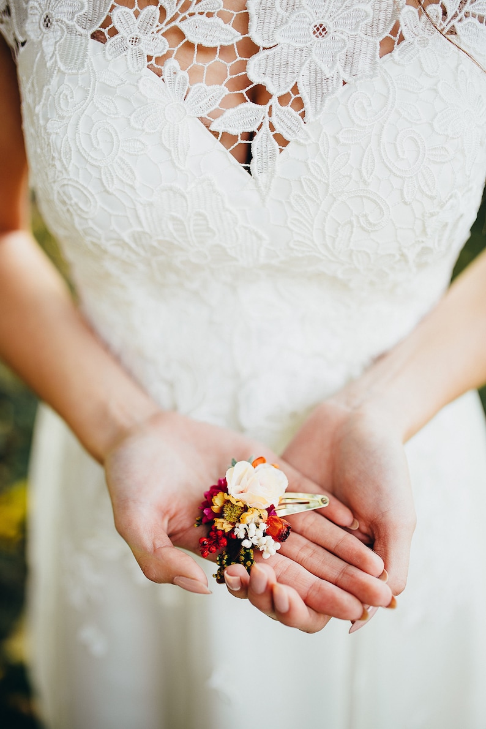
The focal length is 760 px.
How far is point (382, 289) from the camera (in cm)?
39.8
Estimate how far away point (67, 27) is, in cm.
35.6
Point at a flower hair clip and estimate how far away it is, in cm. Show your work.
Position in the image: (250, 513)
Endpoints: (202, 556), (286, 478)
Size in the image = √((286 − 202)² + (556 − 478)²) = 115 px
Physical size ≈ 5.2 cm
Distance = focal length × physical size / size in the image = 760 × 5.2 / 115 = 34.4 cm
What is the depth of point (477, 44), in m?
0.347
